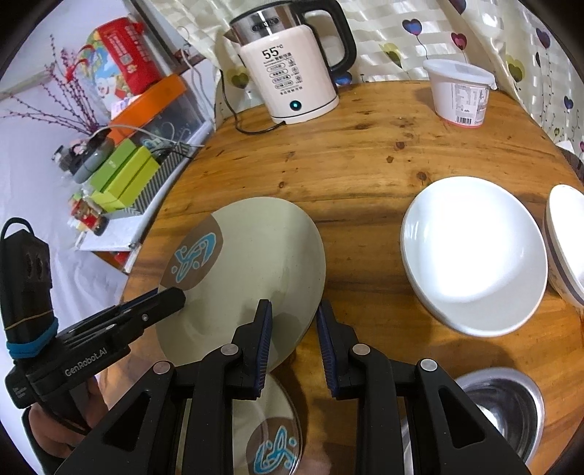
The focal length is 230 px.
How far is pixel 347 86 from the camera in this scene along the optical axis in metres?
0.409

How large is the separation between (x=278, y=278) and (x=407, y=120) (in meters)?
0.316

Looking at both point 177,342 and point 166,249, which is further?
point 166,249

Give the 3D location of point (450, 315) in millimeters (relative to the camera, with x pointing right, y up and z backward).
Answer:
(83, -35, -92)

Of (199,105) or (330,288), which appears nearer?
(330,288)

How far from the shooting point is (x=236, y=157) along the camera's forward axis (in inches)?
14.80

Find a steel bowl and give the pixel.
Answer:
[503, 406]

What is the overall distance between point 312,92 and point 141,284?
0.429 m

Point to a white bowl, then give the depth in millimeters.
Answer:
(474, 255), 123 millimeters

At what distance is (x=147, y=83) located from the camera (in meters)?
0.407

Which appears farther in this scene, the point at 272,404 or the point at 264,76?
the point at 264,76

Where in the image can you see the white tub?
[460,91]

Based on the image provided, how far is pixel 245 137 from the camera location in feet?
1.358

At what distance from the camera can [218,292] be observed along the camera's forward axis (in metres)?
0.160

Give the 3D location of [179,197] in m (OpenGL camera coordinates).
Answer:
(-0.215, 0.097, -0.385)

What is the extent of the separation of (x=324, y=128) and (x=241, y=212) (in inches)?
9.53

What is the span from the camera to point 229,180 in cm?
34.0

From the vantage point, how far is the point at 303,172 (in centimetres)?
28.2

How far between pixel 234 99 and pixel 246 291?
0.607 metres

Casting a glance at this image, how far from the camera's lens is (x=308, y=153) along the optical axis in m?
0.302
